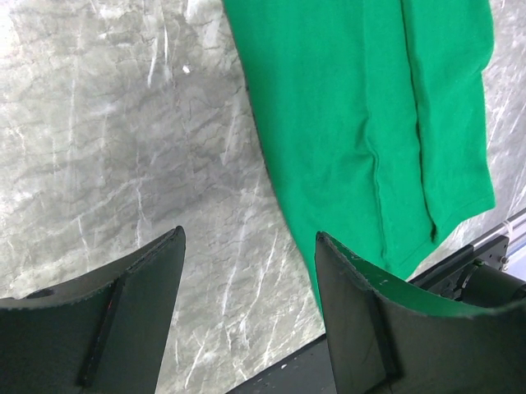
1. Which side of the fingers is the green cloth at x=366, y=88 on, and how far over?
Right 3.3 inches
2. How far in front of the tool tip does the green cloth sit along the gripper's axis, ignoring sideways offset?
5.4 inches
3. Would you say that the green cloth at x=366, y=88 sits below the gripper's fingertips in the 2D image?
No
